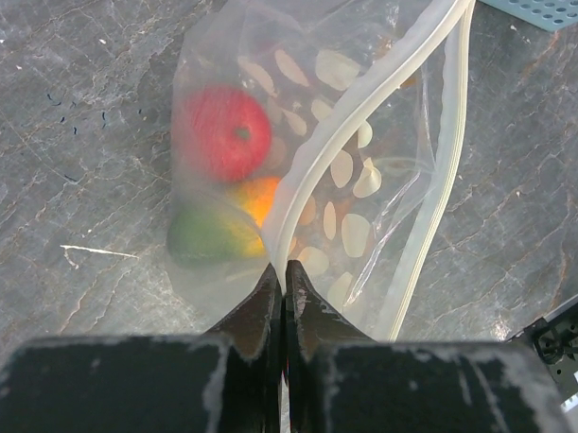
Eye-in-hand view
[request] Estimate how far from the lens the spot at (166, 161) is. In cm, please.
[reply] 34 cm
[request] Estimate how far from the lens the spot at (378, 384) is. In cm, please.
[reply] 3 cm
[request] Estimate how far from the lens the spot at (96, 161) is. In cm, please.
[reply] 33 cm
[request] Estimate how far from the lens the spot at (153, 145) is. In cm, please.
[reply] 34 cm
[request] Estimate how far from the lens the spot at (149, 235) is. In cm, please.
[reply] 34 cm
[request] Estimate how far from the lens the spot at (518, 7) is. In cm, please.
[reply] 39 cm
